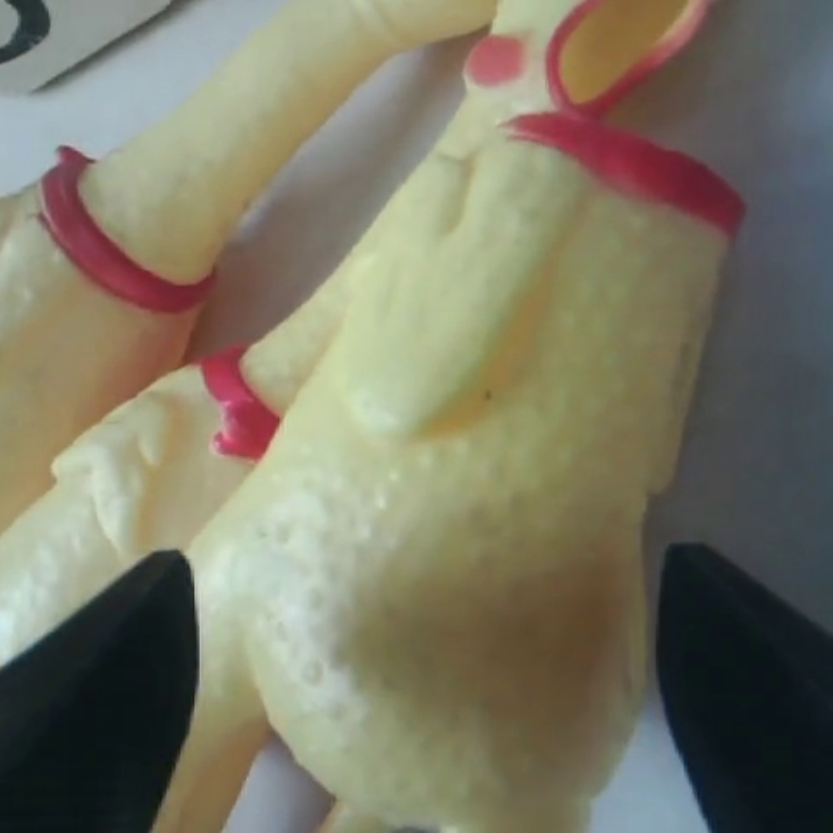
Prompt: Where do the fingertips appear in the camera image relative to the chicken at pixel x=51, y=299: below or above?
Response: below

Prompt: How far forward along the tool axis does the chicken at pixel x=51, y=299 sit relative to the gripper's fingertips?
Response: about 11.0 centimetres

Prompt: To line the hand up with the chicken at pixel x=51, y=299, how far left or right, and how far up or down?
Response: 9.3 centimetres left, then 1.5 centimetres up

